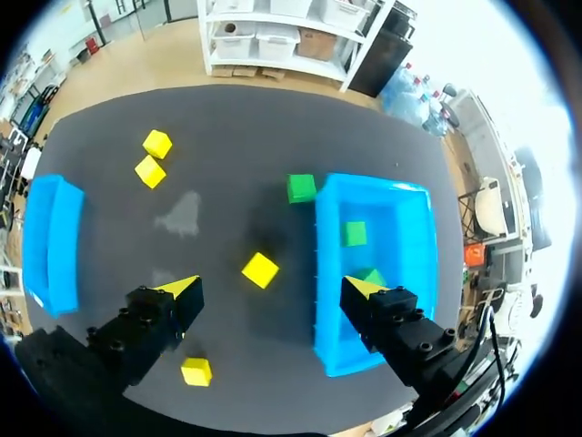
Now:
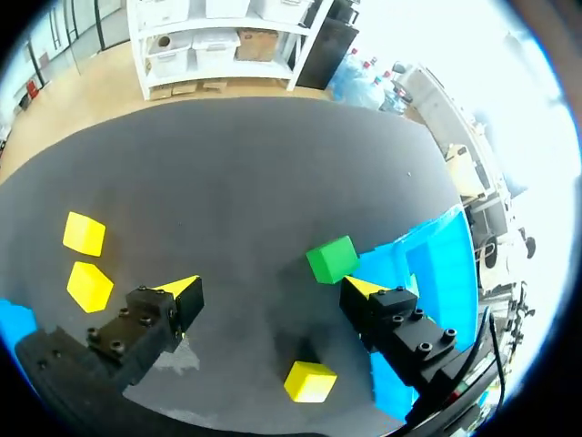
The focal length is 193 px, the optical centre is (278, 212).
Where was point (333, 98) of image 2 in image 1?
[382, 108]
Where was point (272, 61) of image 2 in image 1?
[329, 62]
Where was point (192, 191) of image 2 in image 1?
[230, 136]
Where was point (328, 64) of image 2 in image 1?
[381, 73]
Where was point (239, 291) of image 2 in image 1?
[239, 193]
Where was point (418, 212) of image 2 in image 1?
hidden
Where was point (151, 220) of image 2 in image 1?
[202, 146]
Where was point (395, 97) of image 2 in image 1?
[439, 118]
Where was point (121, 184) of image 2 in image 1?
[188, 125]
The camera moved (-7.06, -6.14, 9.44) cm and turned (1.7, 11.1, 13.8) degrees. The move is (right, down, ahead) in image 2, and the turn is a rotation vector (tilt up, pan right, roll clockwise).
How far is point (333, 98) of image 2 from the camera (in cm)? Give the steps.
Same point in image 1: (382, 108)
Lens distortion: too large to triangulate
Depth ~ 137.9 cm
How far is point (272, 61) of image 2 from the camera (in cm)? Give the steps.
Same point in image 1: (329, 62)
Lens distortion: too large to triangulate
Depth ~ 115.2 cm
